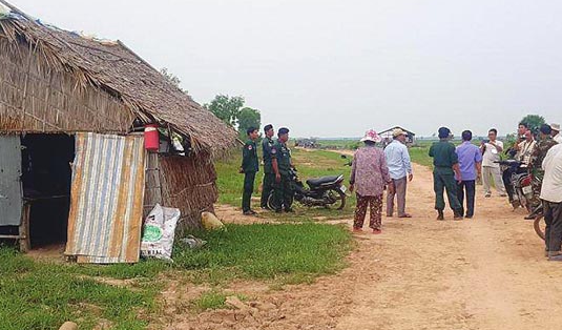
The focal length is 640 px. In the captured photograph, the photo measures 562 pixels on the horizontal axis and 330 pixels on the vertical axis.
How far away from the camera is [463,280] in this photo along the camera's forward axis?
296 inches

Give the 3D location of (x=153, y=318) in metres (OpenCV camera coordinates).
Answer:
(-1.20, 1.46, 6.00)

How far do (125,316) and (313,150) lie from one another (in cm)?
6545

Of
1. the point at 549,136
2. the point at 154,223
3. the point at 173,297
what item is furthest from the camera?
the point at 549,136

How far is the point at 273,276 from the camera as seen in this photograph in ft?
25.3

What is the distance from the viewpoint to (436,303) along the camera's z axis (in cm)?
653

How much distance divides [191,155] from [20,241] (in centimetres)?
318

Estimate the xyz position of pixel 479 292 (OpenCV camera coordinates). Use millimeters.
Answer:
(2173, 1397, 6882)

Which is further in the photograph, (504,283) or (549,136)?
(549,136)

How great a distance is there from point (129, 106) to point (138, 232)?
68.6 inches

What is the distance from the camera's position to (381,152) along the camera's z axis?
1107 centimetres

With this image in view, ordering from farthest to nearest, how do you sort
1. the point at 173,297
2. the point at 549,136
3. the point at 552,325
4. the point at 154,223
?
the point at 549,136, the point at 154,223, the point at 173,297, the point at 552,325

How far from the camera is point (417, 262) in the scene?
8.64 m

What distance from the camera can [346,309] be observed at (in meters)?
6.37

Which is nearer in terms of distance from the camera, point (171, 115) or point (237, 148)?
point (171, 115)

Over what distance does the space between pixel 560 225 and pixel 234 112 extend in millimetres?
55445

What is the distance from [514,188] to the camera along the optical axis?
13.3 metres

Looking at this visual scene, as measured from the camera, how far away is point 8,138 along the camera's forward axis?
9.37m

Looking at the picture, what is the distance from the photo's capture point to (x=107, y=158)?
9.09m

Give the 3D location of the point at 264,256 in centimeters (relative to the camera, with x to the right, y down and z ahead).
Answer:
(-23, 126, 866)

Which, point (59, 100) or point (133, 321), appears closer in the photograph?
point (133, 321)

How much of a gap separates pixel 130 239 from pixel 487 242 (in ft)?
18.1

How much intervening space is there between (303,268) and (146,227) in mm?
2331
